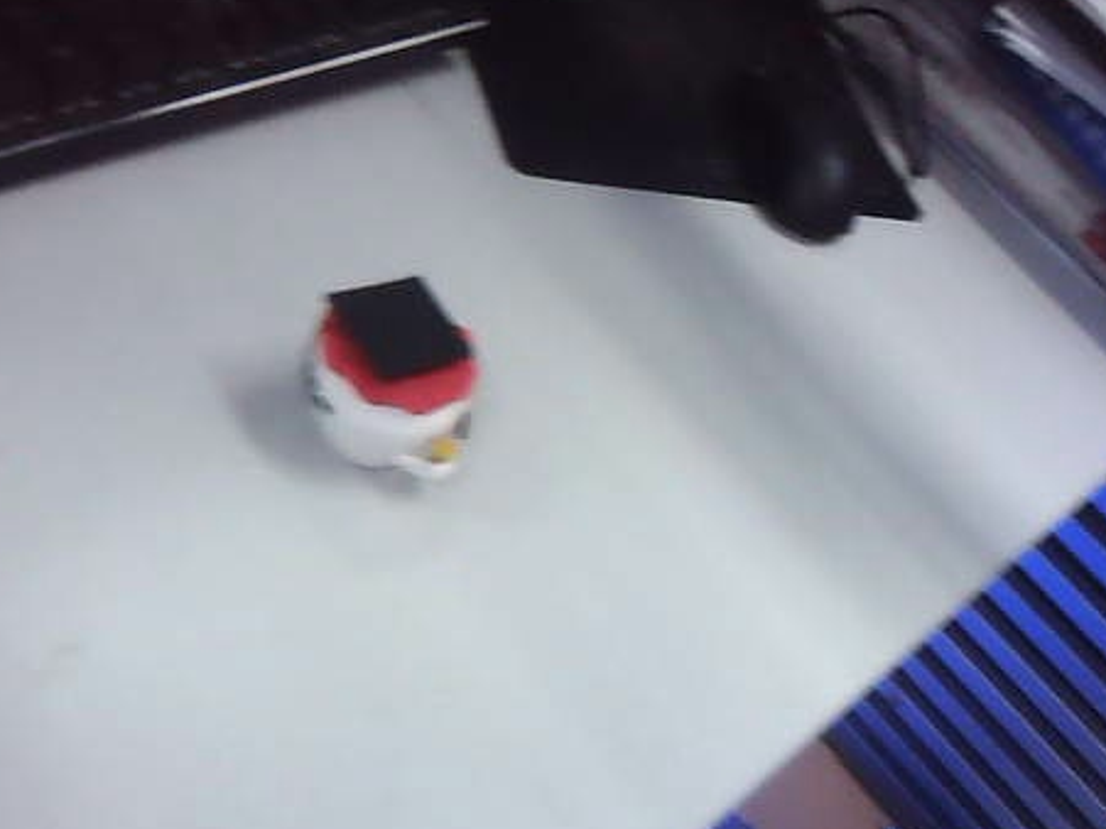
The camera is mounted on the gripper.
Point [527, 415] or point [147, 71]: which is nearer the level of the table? point [527, 415]
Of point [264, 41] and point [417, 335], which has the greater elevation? point [417, 335]
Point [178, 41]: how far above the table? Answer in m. approx. 0.035 m
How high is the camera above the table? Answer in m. approx. 0.296 m
